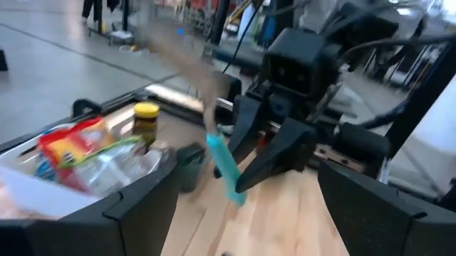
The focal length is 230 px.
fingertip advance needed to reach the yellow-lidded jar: 36 cm
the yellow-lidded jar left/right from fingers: 18 cm to the left
